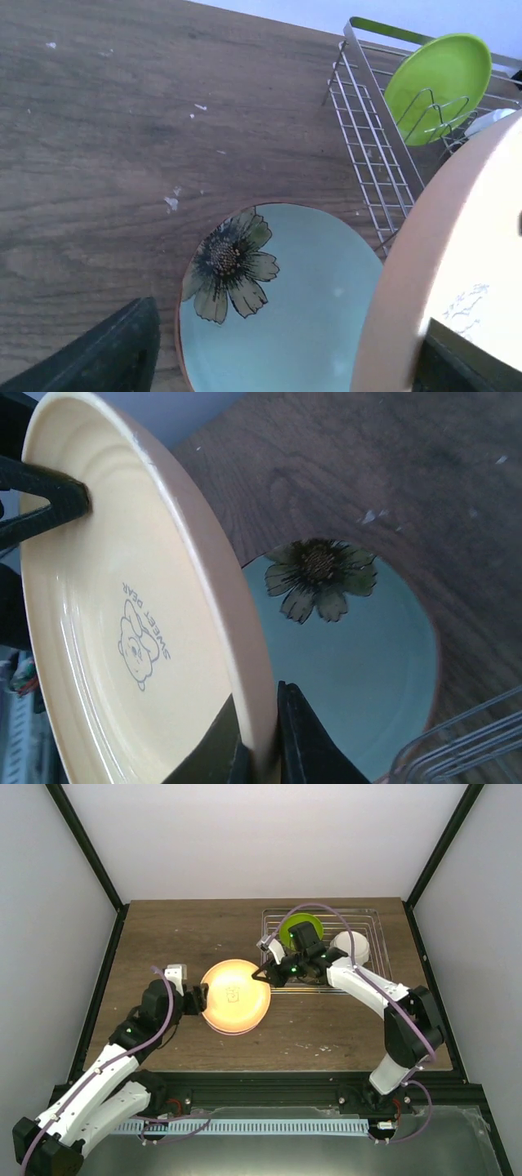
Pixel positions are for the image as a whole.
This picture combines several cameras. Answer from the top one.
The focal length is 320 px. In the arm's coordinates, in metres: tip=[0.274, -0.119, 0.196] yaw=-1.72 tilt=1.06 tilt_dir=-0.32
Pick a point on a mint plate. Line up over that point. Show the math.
Mint plate: at (301, 310)
Spot straight below the gripper: (200, 370)
Gap right in the image ≈ 0.082 m
Gap up in the image ≈ 0.049 m
Image right, in the arm's axes = (cos(yaw), sin(yaw)) = (cos(-1.72), sin(-1.72)) = (-0.149, -0.989)
Image up, in the arm's axes = (-sin(yaw), cos(yaw)) = (0.989, -0.149)
Move = gap right × image right + gap up × image up = 0.082 × (-0.149, -0.989) + 0.049 × (0.989, -0.149) = (0.036, -0.088) m
Goal = tip + move = (0.274, -0.119) + (0.036, -0.088) = (0.310, -0.207) m
Length of the move = √(0.036² + (-0.088)²) = 0.095 m
Lined up before moving (within 0.02 m)? 0.095 ≥ 0.02, so no
